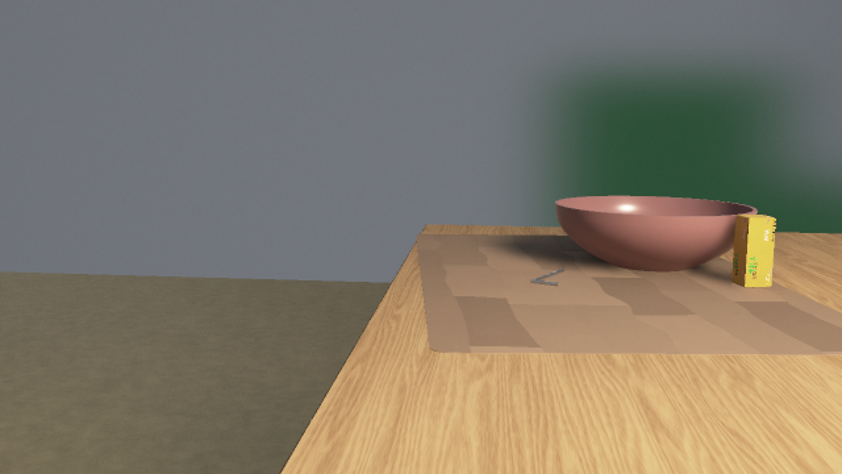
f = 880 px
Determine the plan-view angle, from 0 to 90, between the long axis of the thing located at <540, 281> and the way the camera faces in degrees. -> 32 deg
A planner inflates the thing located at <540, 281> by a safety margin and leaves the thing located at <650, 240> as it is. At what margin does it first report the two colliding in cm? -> 4.0 centimetres
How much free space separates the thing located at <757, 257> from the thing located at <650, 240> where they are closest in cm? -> 0.5 centimetres
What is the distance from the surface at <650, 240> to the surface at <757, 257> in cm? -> 11.1 centimetres
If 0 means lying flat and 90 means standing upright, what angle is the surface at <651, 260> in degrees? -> 33 deg
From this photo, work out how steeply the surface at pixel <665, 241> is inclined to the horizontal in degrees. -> 56 deg
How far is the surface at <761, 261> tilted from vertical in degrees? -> 0 deg
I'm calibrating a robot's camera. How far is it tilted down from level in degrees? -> 8 deg
